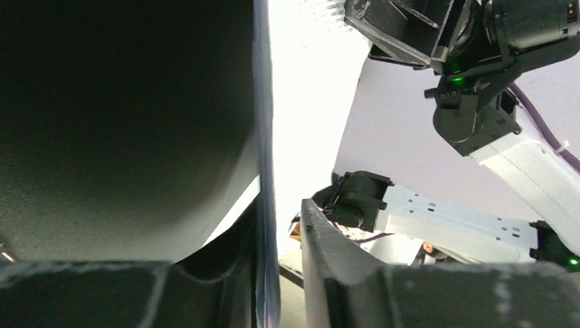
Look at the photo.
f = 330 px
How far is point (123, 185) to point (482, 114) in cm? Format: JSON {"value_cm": 31.6}
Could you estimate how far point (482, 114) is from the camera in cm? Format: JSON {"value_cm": 31.4}
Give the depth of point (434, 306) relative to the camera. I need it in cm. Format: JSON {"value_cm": 3.2}
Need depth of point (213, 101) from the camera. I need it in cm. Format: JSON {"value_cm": 17.4}
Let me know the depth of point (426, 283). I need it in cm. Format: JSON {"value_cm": 3.3}
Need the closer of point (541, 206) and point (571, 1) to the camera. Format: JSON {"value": "point (571, 1)"}
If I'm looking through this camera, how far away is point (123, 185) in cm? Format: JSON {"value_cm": 13.8}
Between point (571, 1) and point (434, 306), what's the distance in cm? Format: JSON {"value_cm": 31.5}
